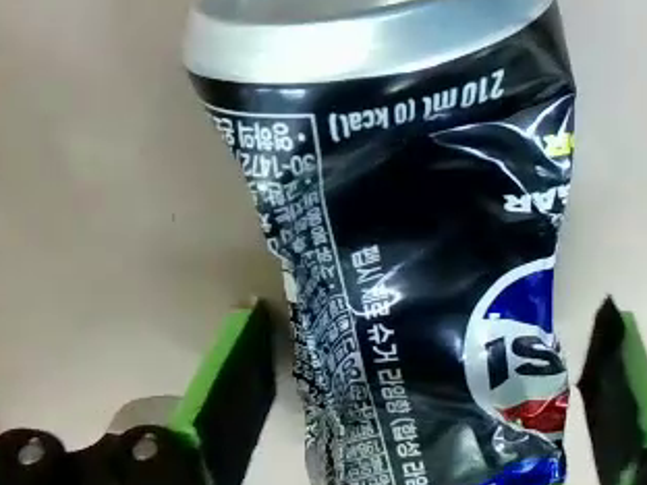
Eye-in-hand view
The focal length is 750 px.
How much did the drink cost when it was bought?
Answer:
I can't tell its price from the photo.
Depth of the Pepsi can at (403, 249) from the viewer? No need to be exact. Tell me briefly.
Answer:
About 0.10 m.
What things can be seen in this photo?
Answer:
A dented black drink can, two black and green gripper jaws, and a plain pale surface.
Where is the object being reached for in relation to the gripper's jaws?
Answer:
The crushed can is between the two gripper jaws.
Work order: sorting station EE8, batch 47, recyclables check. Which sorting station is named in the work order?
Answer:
Station EE8
